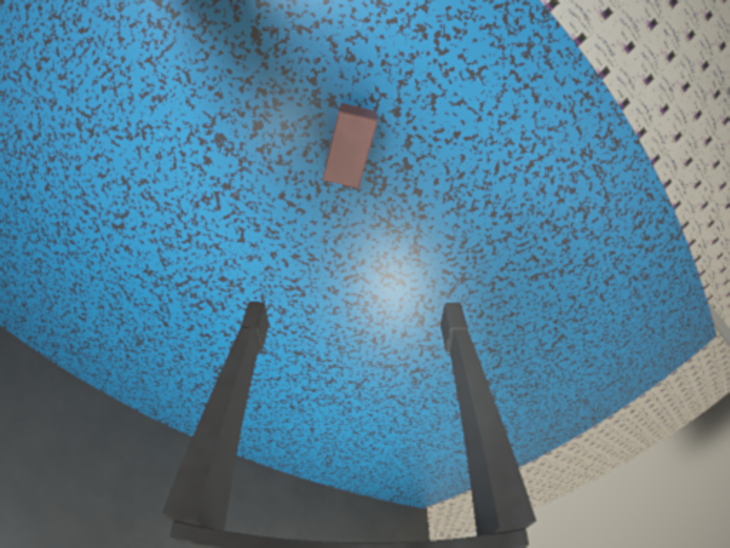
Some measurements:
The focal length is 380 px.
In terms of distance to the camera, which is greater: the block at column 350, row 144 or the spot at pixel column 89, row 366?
spot at pixel column 89, row 366
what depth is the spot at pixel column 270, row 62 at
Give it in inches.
11.7
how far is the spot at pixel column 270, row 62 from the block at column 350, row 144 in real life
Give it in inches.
4.3
